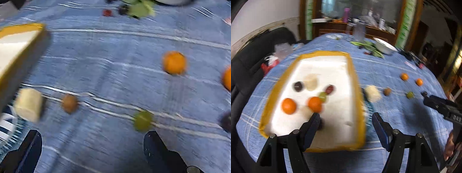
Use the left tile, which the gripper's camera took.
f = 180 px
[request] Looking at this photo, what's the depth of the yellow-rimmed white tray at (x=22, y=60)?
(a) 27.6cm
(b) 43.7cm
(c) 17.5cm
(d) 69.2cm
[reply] (a) 27.6cm
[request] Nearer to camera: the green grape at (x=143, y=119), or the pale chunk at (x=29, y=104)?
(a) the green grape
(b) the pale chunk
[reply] (a) the green grape
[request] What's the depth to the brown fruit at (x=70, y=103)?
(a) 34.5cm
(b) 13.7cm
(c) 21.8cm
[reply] (c) 21.8cm
